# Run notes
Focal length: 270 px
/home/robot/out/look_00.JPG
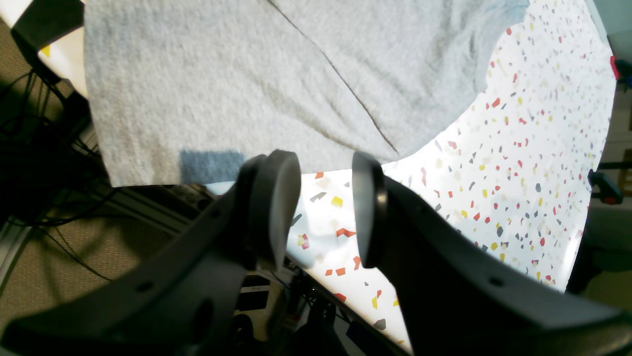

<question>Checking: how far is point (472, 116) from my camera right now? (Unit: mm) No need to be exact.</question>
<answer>343</answer>
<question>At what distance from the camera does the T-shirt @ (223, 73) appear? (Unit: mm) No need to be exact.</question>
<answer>199</answer>
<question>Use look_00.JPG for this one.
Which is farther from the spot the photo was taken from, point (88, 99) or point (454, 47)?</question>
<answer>point (454, 47)</answer>
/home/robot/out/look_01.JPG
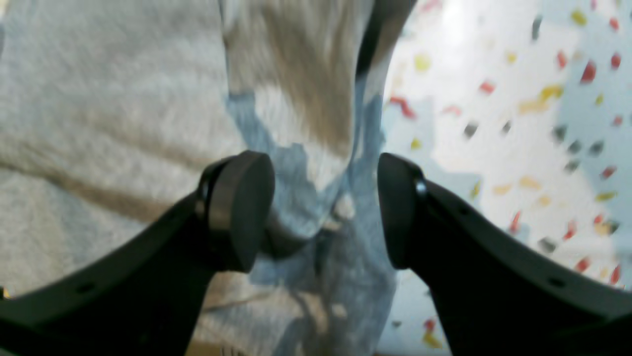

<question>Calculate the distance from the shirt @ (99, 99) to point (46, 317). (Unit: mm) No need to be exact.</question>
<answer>178</answer>
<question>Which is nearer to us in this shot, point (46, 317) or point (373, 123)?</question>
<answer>point (46, 317)</answer>
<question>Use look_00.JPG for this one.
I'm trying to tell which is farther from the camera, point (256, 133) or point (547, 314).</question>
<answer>point (256, 133)</answer>
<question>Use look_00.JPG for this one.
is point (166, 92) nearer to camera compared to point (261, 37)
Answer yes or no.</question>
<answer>Yes</answer>
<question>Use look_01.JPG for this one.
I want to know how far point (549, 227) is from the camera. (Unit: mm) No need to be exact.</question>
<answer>175</answer>
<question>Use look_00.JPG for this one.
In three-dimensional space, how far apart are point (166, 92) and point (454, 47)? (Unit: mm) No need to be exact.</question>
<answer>315</answer>
